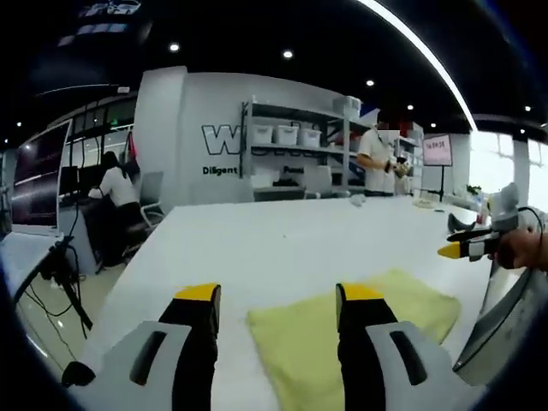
camera depth of the bare white table @ 257,235 ... 24.3 inches
deeper object, the yellow garment @ 308,347 vs pixel 281,137 ... pixel 281,137
pixel 329,290 distance from viewpoint ... 12.7 inches
